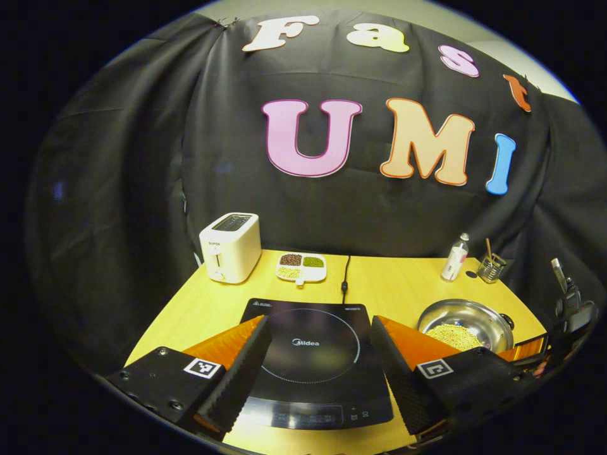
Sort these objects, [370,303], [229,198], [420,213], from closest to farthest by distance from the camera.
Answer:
1. [370,303]
2. [420,213]
3. [229,198]

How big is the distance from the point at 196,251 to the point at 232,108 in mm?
680

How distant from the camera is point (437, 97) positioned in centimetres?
41.8

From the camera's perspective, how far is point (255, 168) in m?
0.633

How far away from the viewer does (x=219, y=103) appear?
552 millimetres

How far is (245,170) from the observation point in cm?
64.2

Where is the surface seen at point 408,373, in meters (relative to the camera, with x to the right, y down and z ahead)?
(0.045, 0.075, 0.058)

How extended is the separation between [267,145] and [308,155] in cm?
14.0

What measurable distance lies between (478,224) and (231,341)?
87.3cm

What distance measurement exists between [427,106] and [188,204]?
37.93 inches

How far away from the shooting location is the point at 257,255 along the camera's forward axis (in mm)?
641

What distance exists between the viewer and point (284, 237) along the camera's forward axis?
0.722 m

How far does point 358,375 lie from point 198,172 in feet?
2.684

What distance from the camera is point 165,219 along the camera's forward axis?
26.54 inches

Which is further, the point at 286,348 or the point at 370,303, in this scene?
the point at 370,303

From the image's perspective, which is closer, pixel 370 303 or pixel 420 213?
pixel 370 303

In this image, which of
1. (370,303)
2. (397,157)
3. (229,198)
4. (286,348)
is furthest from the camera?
(229,198)

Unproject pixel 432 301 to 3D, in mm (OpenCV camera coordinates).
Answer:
(349, 232, 436)

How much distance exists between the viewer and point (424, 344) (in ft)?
0.269

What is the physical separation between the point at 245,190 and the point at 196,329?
51.2 cm

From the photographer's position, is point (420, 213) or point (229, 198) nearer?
point (420, 213)

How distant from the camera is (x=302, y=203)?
2.159ft

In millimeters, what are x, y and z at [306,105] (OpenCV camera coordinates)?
(0, -429, 520)
